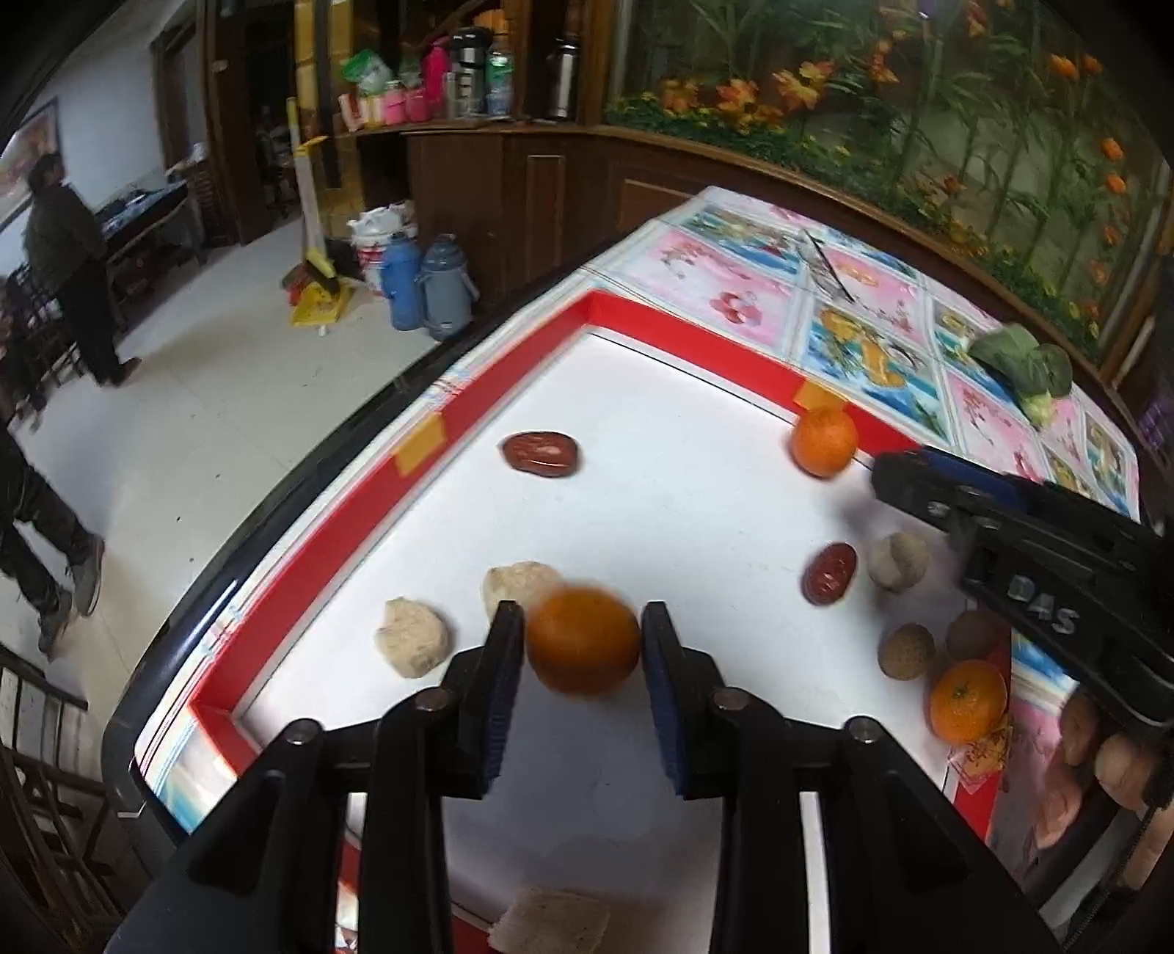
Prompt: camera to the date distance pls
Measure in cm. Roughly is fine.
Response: I'd say 16 cm.

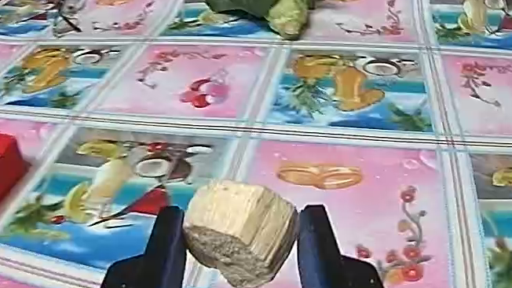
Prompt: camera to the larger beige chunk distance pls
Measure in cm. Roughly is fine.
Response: I'd say 10 cm.

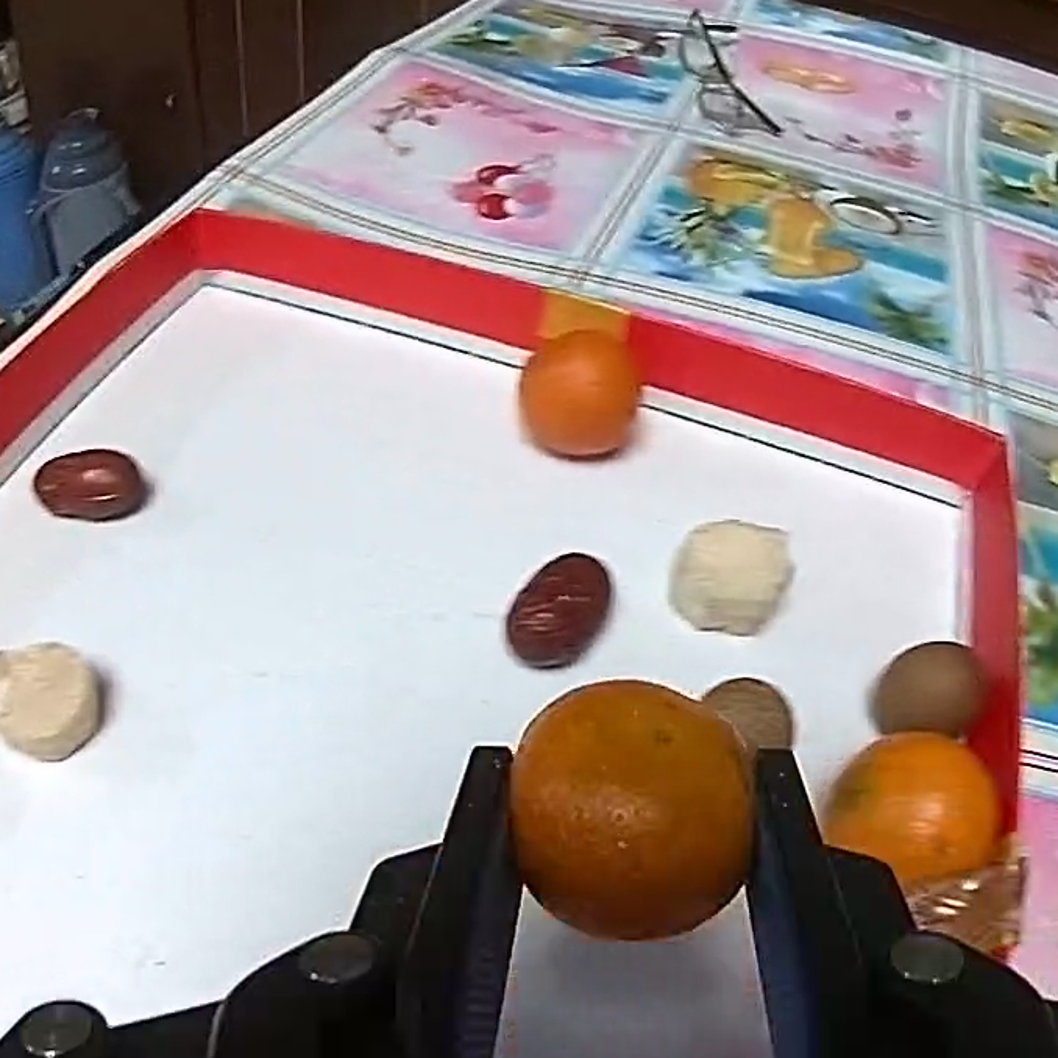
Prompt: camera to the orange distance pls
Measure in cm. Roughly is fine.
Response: I'd say 10 cm.

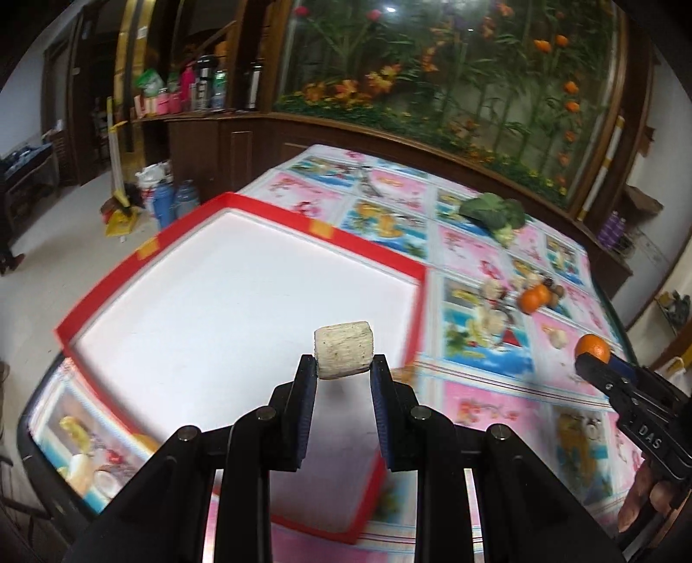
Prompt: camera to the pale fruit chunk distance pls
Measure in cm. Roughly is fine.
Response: I'd say 12 cm.

